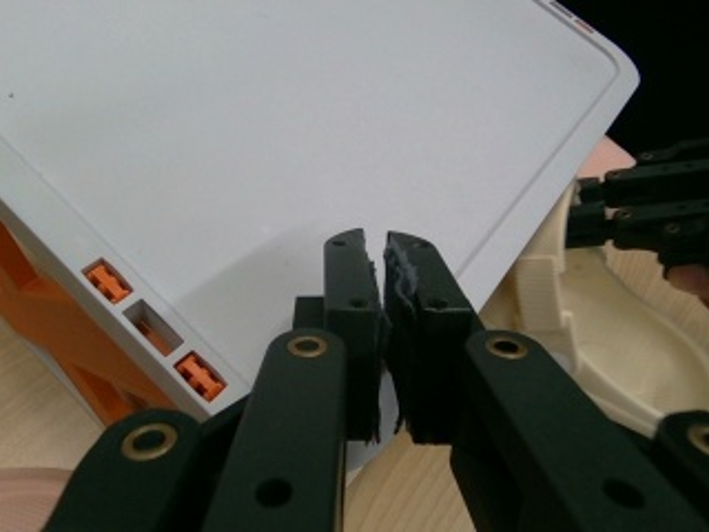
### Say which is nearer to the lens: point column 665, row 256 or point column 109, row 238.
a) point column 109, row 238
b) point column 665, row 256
a

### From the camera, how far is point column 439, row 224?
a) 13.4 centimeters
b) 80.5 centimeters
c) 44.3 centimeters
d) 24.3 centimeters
a

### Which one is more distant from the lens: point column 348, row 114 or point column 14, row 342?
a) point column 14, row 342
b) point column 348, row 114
a

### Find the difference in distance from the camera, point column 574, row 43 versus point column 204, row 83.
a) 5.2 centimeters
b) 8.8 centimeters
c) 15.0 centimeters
b

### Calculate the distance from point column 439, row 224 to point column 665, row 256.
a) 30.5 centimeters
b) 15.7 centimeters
b

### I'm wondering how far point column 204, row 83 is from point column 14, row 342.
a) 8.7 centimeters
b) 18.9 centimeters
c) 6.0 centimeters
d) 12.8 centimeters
b

